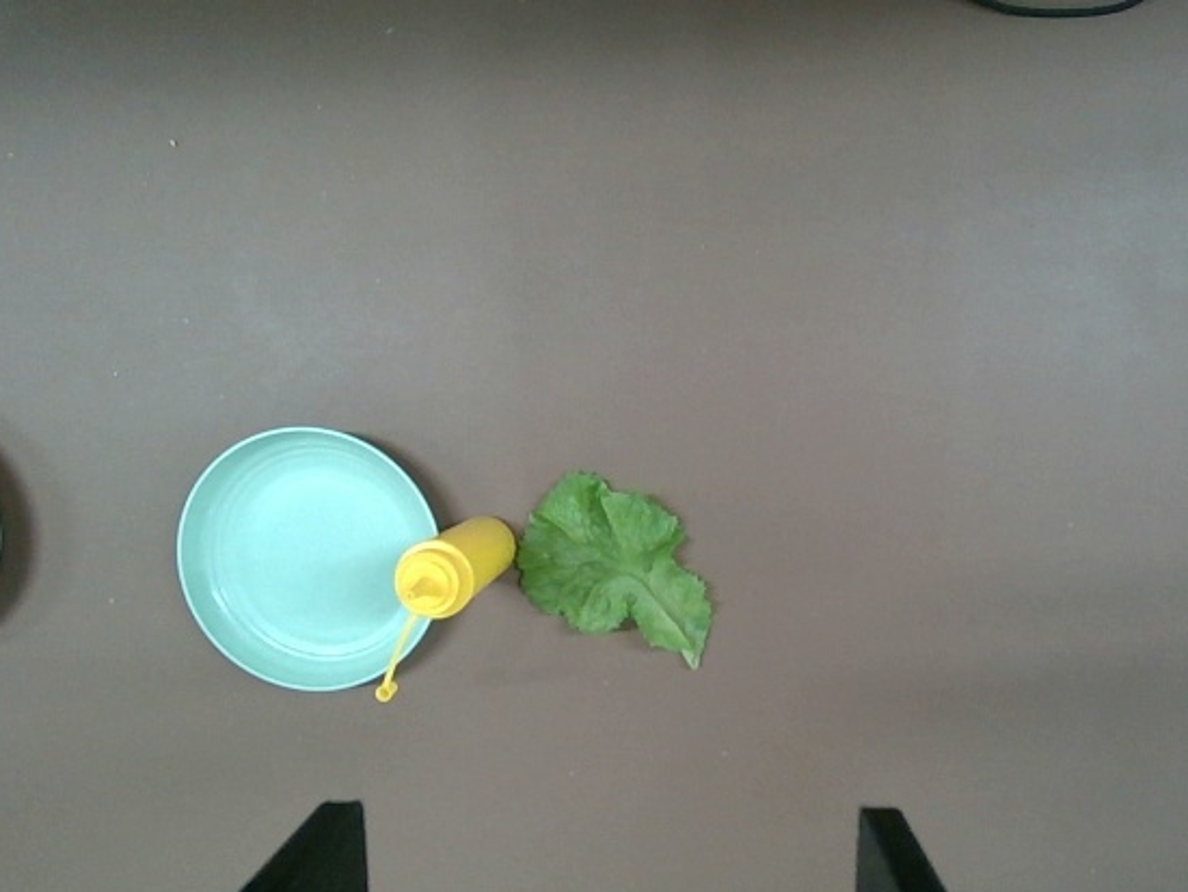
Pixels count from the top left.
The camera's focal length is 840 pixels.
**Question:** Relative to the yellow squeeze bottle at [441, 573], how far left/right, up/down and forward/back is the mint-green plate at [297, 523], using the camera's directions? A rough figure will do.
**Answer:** 151 mm left, 29 mm up, 146 mm forward.

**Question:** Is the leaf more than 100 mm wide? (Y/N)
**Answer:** Y.

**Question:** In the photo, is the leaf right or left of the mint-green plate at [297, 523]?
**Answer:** Right.

